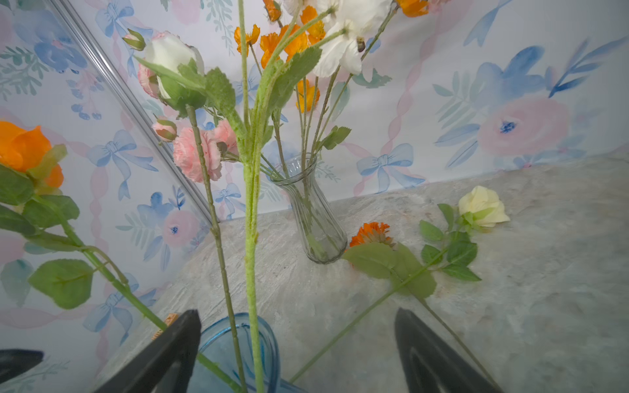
Aim at the stem @ column 188, row 108 image vertical direction = up
remaining stroke from the gripper tips to the stem @ column 188, row 108 = 16.2 centimetres
the stem @ column 188, row 108 horizontal side vs hand = left
